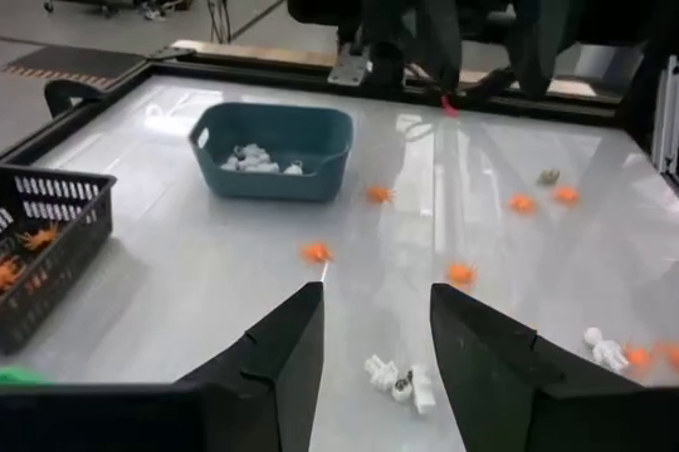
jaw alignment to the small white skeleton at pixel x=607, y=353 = 176 millimetres right / 123 millimetres down
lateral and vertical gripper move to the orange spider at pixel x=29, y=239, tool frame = 277 millimetres left / 69 millimetres down
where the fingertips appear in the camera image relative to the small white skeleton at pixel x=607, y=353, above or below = above
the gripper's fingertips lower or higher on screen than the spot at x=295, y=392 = higher
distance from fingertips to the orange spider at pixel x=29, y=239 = 362 millimetres
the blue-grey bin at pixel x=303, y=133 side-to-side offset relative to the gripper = 55 millimetres left
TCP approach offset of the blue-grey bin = 372 millimetres
